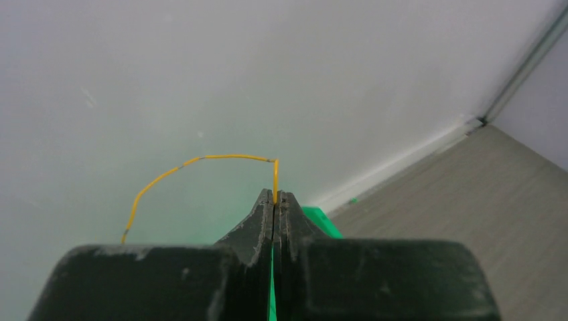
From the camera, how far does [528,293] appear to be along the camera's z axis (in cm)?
41.6

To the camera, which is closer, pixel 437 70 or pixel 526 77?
pixel 437 70

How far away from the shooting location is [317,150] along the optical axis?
1.254 feet

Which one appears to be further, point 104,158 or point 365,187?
point 365,187

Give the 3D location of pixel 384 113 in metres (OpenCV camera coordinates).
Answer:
(0.147, -0.070, 0.423)

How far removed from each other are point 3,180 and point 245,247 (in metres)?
0.200

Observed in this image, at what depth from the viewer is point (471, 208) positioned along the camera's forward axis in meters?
0.510

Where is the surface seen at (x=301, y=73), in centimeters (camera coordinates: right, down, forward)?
(1.6, -8.3, 27.2)

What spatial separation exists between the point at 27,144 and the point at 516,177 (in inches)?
29.05

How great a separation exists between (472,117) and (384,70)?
18.87 inches

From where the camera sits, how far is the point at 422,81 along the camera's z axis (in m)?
0.427

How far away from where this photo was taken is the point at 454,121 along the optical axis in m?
0.633

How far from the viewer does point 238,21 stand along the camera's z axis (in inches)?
8.02

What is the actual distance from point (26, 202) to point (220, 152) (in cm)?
14.9

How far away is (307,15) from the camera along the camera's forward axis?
0.234 meters

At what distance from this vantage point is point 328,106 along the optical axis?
332 mm

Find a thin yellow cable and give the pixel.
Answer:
(216, 156)

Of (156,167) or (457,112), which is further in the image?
(457,112)
